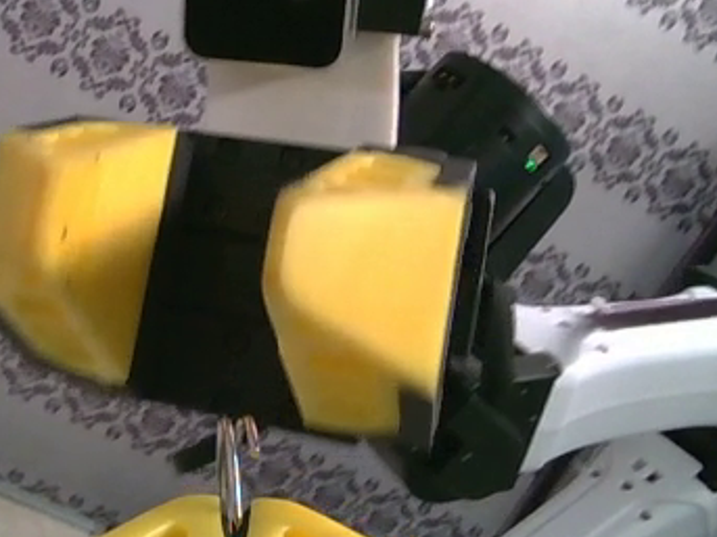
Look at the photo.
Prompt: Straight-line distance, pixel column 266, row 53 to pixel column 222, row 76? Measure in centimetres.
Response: Roughly 1.4 centimetres.

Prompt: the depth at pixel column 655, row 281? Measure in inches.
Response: It's about 31.0 inches away.

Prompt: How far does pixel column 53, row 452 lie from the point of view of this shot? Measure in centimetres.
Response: The camera is 70.5 centimetres from pixel column 53, row 452.

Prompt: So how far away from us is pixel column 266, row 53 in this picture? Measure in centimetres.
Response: About 19.7 centimetres from the camera.

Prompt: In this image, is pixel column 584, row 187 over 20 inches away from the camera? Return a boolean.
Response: true

